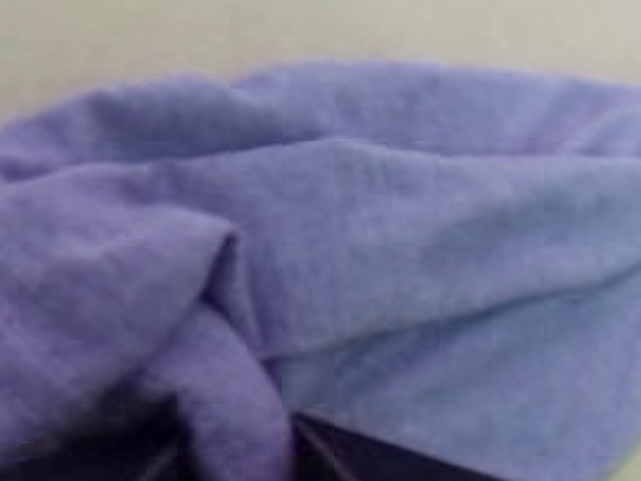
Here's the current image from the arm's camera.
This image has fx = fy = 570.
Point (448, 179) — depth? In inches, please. about 5.6 inches
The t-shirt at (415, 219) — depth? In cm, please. about 13.5 centimetres
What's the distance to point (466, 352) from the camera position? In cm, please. about 15.5 centimetres
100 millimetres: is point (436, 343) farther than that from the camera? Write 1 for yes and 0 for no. 1
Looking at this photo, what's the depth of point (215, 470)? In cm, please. about 8.8 centimetres
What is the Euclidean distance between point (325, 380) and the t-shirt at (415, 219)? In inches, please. about 1.7 inches
